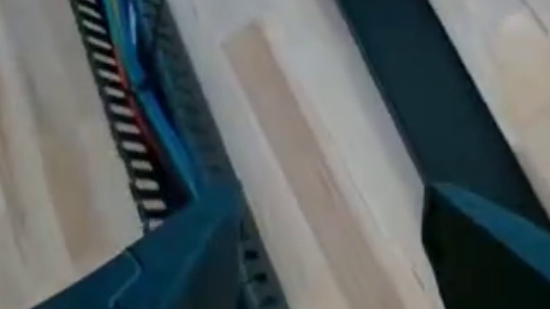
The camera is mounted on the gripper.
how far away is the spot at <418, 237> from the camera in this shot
32.0 centimeters.
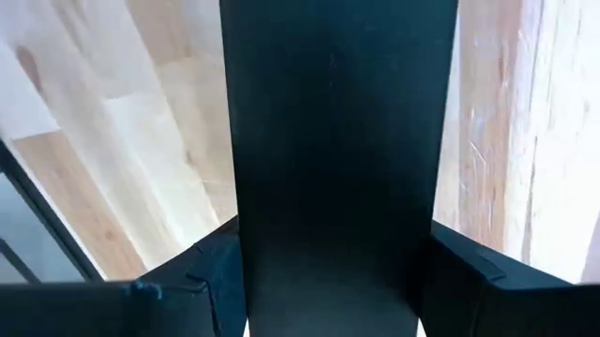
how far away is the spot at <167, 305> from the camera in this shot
4.3 centimeters.
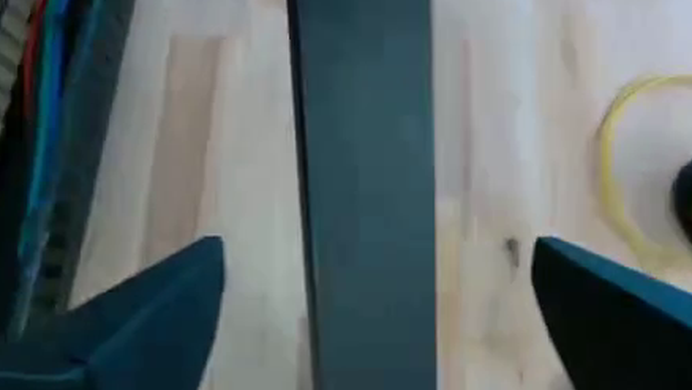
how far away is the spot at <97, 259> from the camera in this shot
26.8 centimeters.
